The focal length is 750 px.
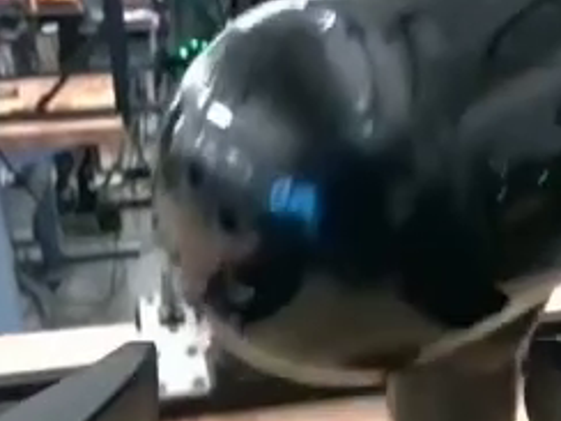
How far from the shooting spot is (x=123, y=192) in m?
3.12

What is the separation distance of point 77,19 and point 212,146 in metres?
2.89

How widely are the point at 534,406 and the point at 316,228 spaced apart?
4.5cm

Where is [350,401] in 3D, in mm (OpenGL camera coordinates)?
(55, -151, -581)

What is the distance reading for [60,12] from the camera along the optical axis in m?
2.81

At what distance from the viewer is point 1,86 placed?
7.079 feet

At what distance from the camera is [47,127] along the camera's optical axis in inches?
72.99

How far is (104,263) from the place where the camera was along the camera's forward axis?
9.600 feet

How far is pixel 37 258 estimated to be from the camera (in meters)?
2.76

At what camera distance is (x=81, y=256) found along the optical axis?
2897 mm

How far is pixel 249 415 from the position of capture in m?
0.57

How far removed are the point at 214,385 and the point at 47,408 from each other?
50.7cm

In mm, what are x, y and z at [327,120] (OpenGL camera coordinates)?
(5, 10, -86)

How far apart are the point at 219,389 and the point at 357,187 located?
1.676 feet

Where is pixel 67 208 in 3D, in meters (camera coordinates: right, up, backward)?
(-0.852, 0.007, -2.997)

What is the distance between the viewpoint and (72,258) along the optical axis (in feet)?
9.48
